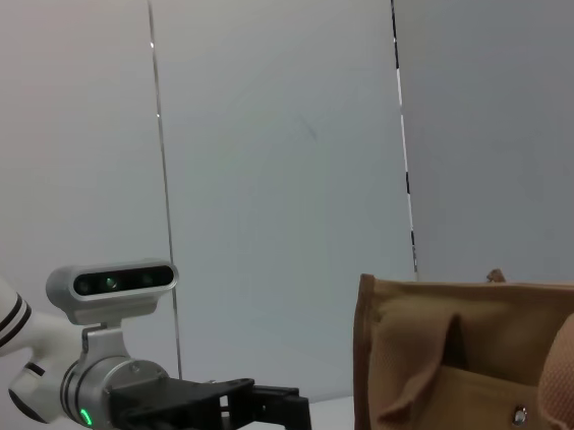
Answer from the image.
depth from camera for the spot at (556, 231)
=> Depth: 74.1 cm.
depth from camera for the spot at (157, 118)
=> Depth: 89.0 cm.
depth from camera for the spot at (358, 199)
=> Depth: 98.1 cm.
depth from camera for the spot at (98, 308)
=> Depth: 46.7 cm.
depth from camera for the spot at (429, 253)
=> Depth: 97.7 cm.
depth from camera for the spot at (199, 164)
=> Depth: 90.7 cm.
